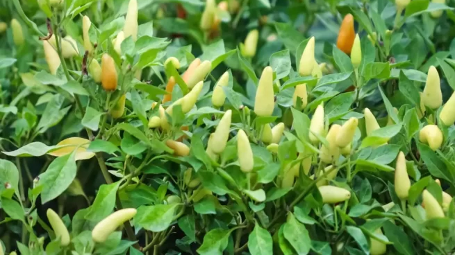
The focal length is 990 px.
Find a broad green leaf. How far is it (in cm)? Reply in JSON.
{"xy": [57, 177], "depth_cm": 76.7}
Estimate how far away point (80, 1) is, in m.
0.795
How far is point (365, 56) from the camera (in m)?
0.881
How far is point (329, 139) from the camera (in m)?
0.739
